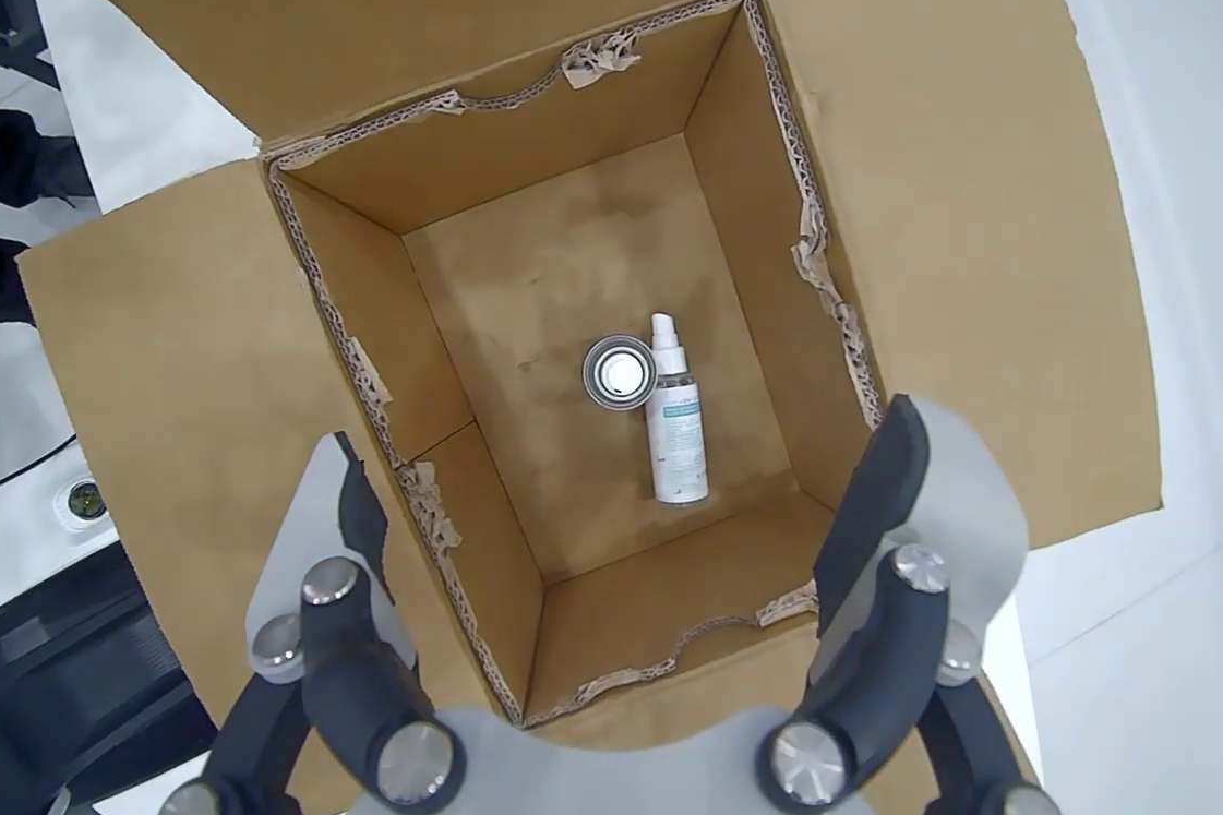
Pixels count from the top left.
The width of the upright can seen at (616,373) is 4.9 centimeters.
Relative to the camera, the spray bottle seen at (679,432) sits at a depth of 36.3 centimeters.
